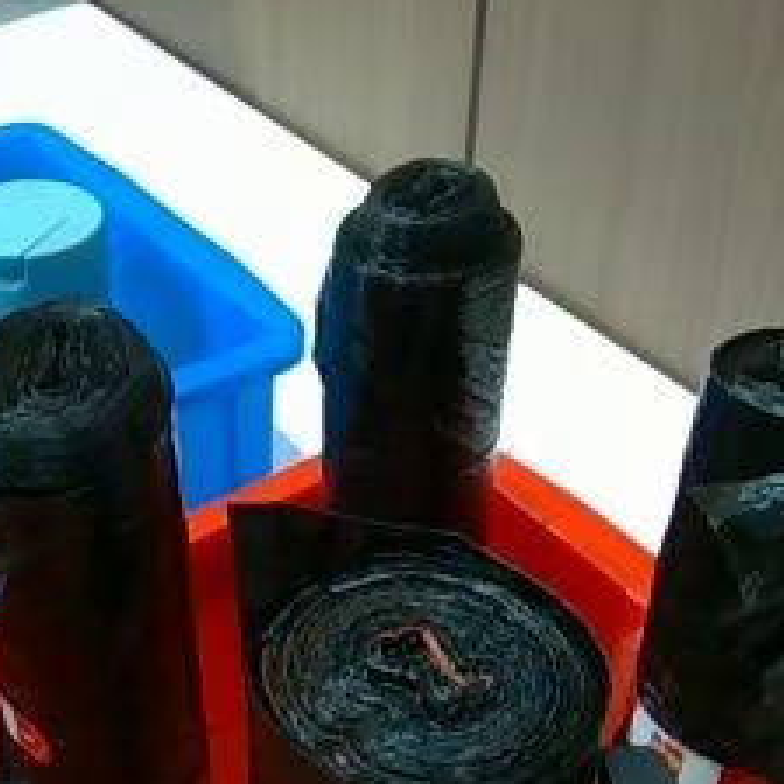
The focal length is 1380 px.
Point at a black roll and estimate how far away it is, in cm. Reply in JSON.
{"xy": [418, 288], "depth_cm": 27.3}
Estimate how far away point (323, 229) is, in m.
0.594
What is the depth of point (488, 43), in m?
0.529
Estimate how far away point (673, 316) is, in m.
0.496
